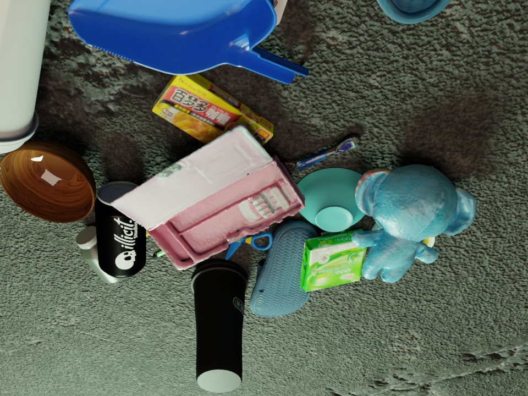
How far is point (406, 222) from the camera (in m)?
0.656
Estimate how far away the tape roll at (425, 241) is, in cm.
79.3
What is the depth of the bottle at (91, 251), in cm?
90.5
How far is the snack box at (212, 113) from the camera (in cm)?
68.2
